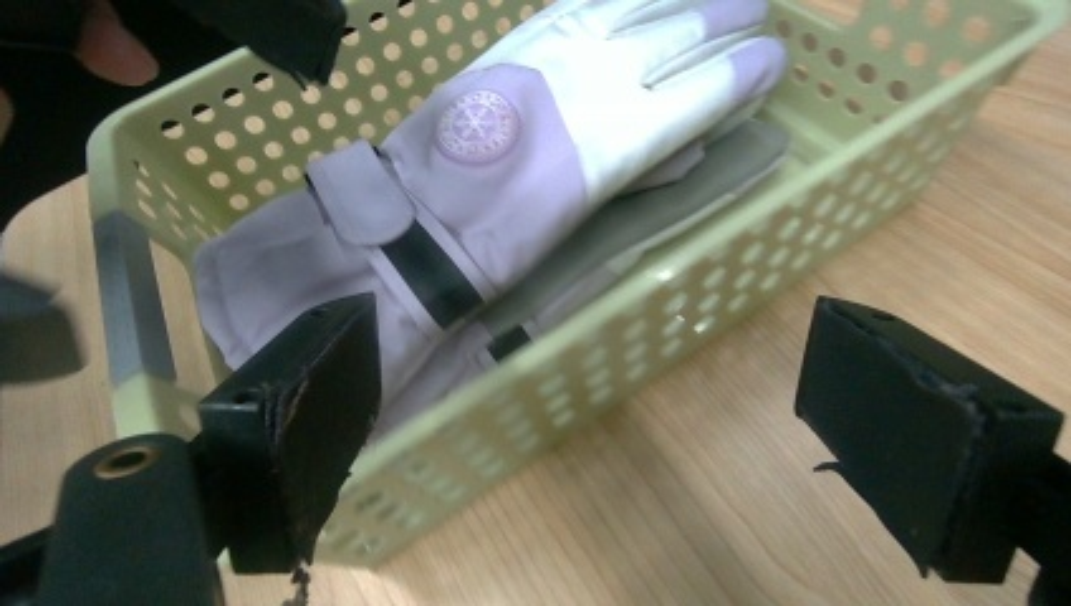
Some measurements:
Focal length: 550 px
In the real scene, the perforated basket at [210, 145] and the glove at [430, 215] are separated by 14.6 cm, point to point.
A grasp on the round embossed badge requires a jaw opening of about 2.9 cm.
